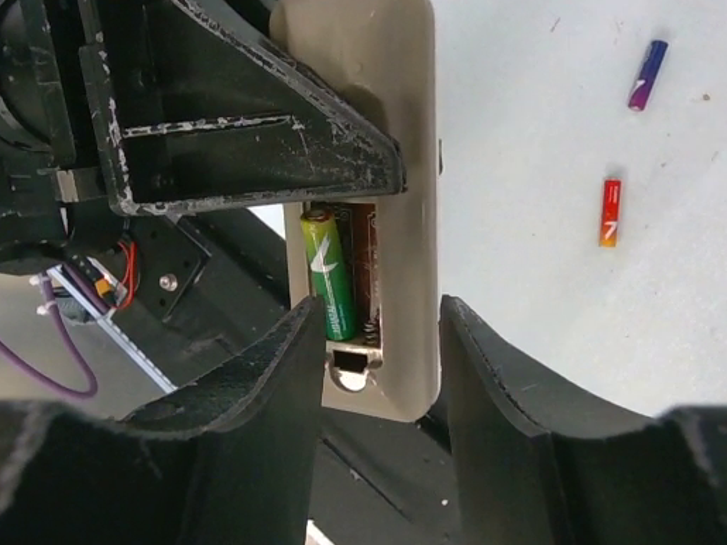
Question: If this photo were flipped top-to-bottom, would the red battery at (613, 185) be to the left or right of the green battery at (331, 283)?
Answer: right

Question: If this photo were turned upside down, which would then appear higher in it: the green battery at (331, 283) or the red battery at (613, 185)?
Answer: the green battery

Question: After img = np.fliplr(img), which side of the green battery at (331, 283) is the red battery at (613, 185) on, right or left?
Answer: left

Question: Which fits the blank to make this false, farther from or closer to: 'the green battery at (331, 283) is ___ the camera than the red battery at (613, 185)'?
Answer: farther from

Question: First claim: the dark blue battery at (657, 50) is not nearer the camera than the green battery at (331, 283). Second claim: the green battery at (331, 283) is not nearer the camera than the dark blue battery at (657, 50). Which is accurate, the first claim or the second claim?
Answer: the first claim

